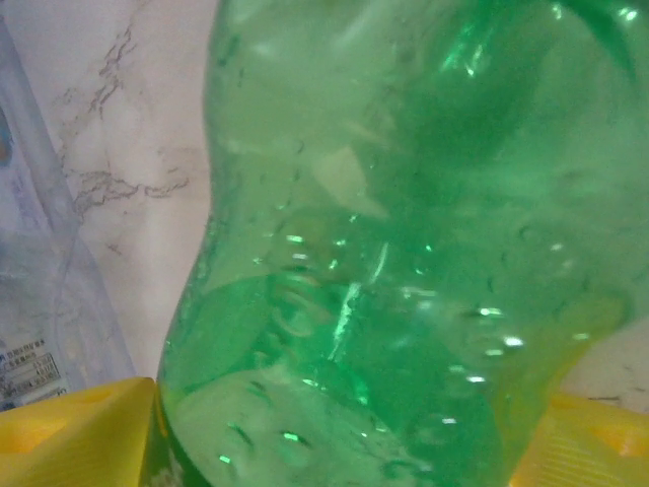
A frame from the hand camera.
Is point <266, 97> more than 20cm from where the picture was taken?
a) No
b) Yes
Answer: a)
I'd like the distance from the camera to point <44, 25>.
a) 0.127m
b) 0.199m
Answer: a)
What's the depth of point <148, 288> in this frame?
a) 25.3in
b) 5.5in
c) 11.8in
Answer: b)
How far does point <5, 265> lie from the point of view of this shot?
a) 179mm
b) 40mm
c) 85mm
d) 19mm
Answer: a)
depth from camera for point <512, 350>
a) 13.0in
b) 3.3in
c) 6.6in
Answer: b)
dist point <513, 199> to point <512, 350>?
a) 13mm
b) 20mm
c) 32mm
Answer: c)
